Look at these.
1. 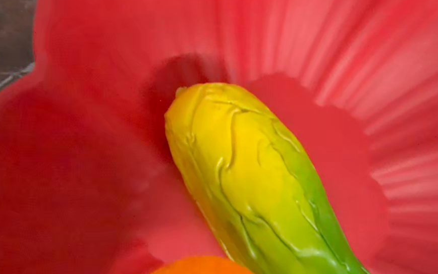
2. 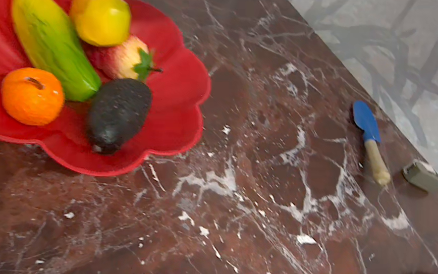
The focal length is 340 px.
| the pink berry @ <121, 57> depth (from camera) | 36.6 cm. |
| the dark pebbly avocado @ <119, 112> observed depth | 31.0 cm. |
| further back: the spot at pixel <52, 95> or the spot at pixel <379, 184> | The spot at pixel <379, 184>. |
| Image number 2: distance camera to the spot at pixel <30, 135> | 28.6 cm. |
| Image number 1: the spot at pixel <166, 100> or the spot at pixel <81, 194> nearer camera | The spot at pixel <81, 194>. |
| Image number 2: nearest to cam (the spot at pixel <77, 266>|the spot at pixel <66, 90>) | The spot at pixel <77, 266>. |
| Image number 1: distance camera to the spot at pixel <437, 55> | 17.3 cm. |
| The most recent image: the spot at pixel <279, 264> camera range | 35.9 cm. |
